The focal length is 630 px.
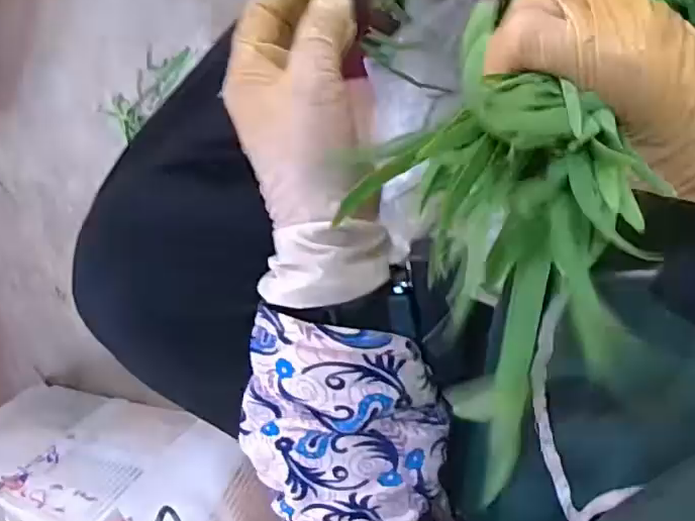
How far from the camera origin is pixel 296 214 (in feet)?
0.898

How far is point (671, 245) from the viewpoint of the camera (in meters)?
0.355

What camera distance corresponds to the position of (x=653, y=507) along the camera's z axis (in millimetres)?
187

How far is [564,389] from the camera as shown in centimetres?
29.7

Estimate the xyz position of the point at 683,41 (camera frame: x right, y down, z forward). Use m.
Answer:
(0.121, -0.082, 0.196)

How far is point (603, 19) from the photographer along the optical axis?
0.199 m

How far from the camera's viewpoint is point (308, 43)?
266mm

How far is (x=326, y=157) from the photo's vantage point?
0.868 feet

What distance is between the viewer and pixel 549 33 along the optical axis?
0.669 ft

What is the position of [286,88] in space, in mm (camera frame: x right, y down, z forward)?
(-29, -72, 265)

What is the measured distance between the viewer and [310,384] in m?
0.277
